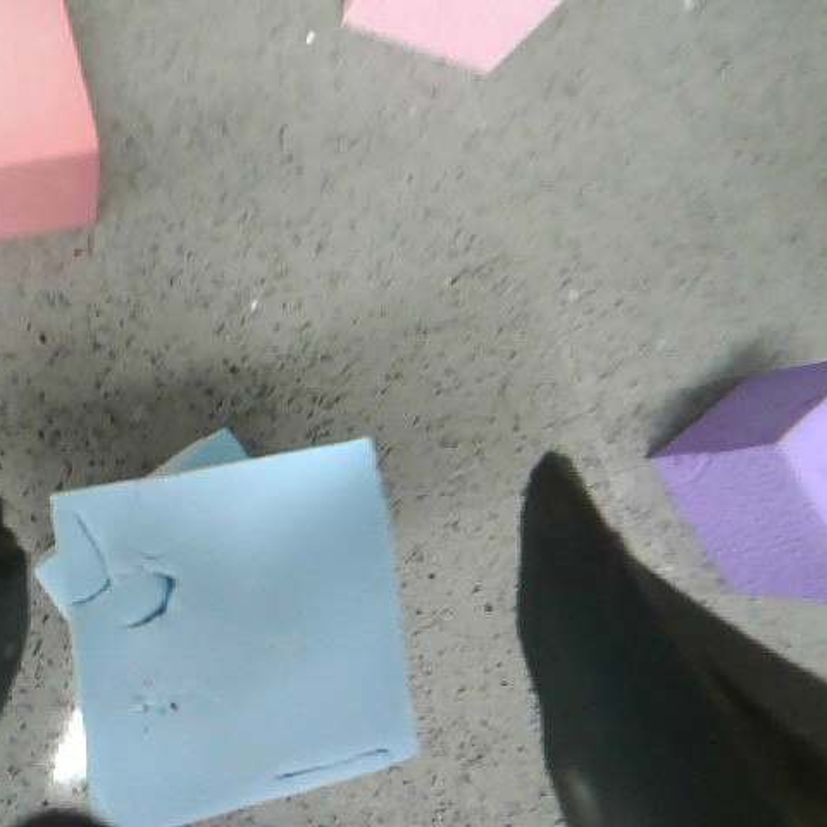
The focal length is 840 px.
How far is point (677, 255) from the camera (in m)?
0.330
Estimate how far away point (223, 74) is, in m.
0.293
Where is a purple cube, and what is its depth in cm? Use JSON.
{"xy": [753, 474], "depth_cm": 26.6}
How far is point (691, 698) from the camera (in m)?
0.074
